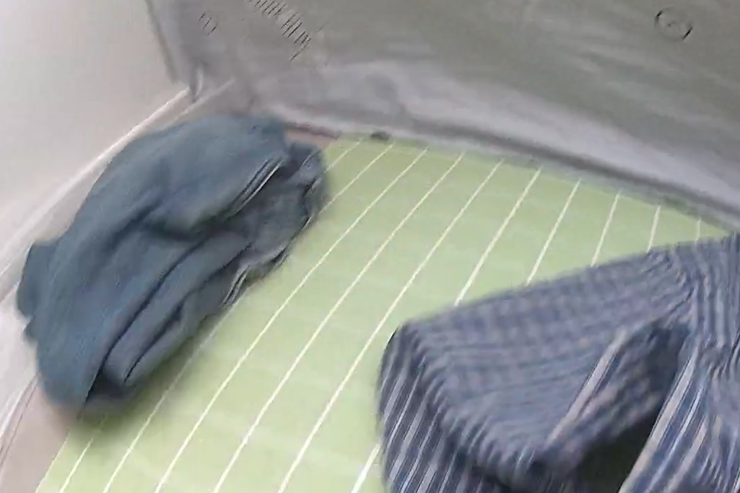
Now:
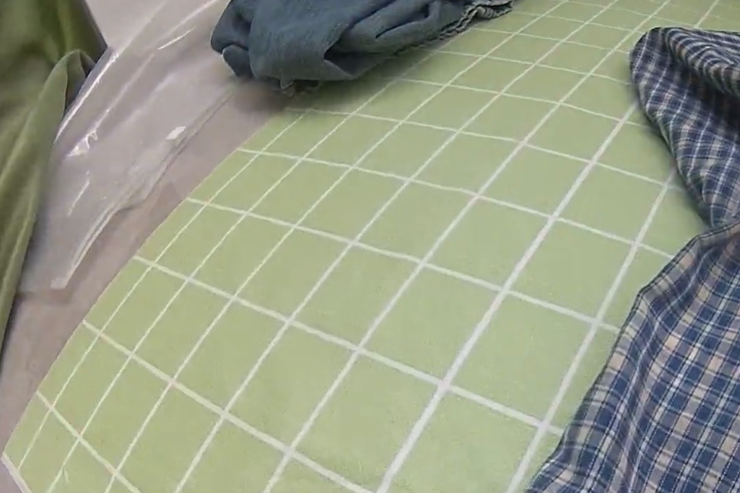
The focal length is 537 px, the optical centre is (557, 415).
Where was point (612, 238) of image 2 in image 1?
out of view
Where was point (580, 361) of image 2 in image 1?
out of view
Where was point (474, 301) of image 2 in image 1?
out of view
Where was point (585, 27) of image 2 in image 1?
[354, 285]
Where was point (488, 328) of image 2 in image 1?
out of view
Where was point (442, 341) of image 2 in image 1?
out of view
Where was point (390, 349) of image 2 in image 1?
out of view
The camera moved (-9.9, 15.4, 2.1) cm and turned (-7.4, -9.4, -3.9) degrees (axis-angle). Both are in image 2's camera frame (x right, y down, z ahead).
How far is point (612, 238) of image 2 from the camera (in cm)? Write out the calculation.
In image 1: out of view, so can't triangulate
Depth ≈ 22.2 cm
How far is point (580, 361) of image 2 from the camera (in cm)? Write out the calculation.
In image 1: out of view, so can't triangulate
Depth ≈ 19.3 cm
